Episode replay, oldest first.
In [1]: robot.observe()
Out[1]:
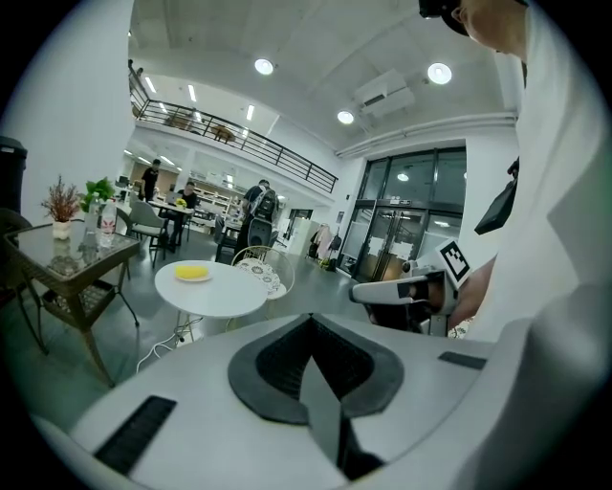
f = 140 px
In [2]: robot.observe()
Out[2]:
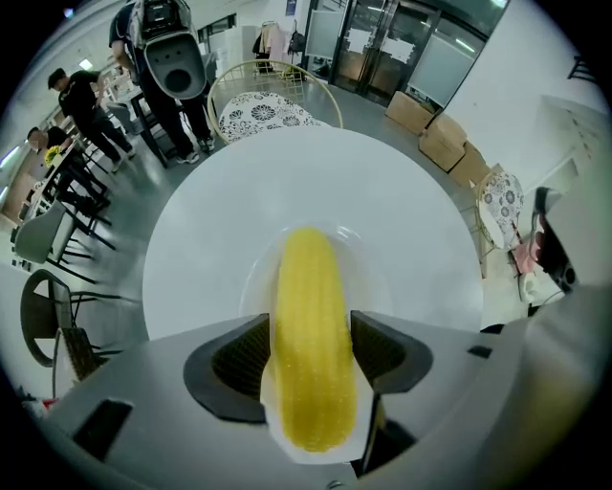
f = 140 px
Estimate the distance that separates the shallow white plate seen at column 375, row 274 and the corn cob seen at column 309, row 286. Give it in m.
approx. 0.08 m
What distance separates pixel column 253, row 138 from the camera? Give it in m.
approx. 0.20 m
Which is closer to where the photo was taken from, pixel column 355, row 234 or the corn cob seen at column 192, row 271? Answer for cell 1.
the corn cob seen at column 192, row 271
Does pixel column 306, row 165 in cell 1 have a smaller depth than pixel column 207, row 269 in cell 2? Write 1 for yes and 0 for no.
0
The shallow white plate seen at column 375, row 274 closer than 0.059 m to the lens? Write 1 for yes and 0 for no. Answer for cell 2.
0
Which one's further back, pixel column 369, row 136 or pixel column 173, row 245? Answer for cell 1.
pixel column 369, row 136
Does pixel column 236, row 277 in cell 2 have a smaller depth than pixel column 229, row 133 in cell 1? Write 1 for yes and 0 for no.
1
